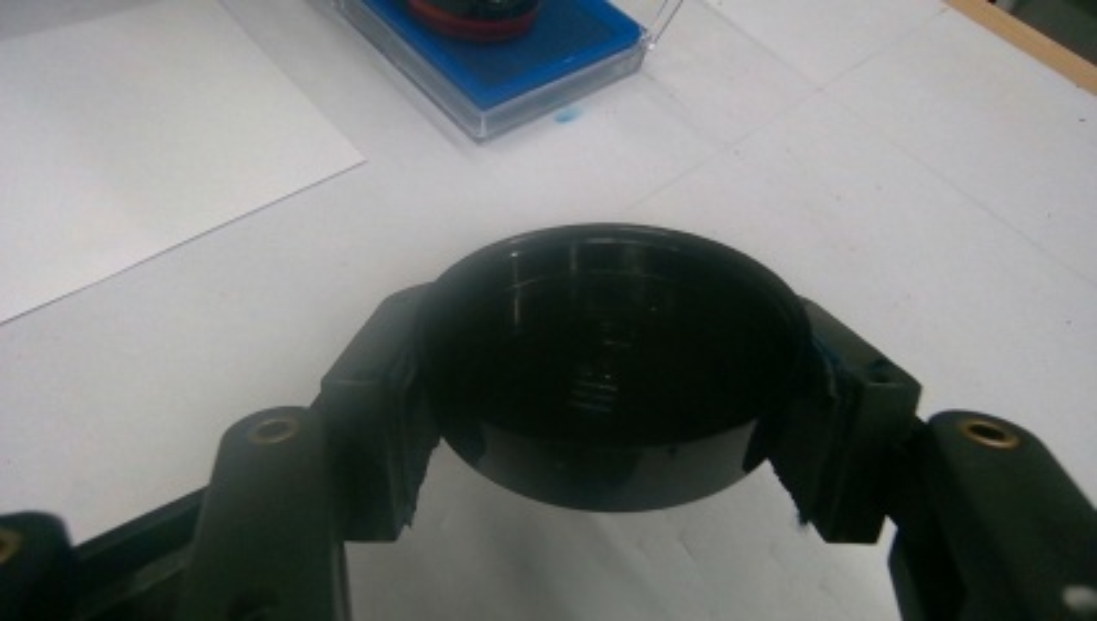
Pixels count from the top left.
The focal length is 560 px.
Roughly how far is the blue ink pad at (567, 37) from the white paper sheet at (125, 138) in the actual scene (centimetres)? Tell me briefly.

~15.1 centimetres

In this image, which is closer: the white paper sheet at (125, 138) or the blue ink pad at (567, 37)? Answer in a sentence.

The white paper sheet is nearer.

